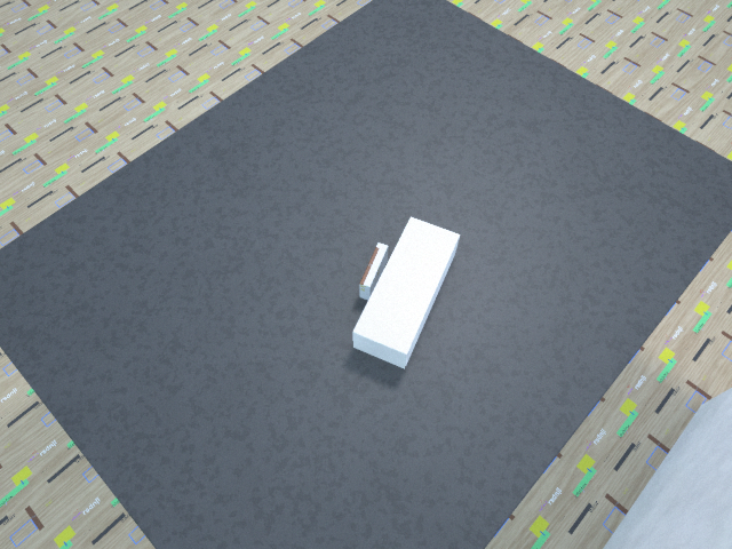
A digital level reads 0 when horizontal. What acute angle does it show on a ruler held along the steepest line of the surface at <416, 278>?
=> approximately 0 deg
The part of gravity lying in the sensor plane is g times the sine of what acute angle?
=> approximately 29 deg
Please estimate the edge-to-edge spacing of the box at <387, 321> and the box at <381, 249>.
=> approximately 0.8 cm
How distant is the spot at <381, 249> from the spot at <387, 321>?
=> approximately 11.3 cm
